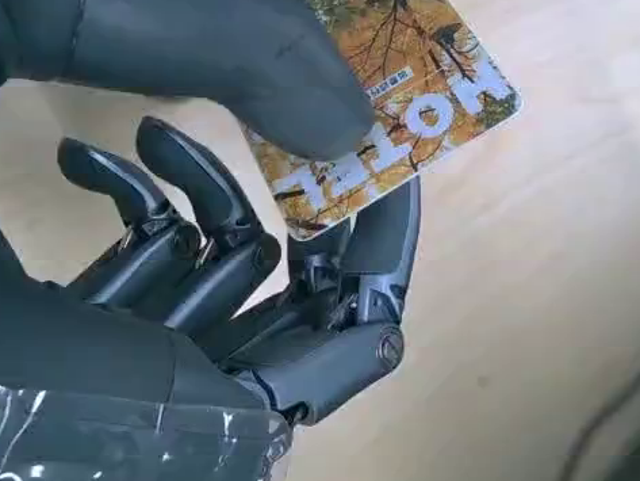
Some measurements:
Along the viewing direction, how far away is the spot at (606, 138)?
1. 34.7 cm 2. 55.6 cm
1.
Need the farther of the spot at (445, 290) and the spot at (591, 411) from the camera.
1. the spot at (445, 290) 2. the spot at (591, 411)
2.
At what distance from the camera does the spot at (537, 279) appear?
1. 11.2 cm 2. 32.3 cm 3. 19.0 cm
2.
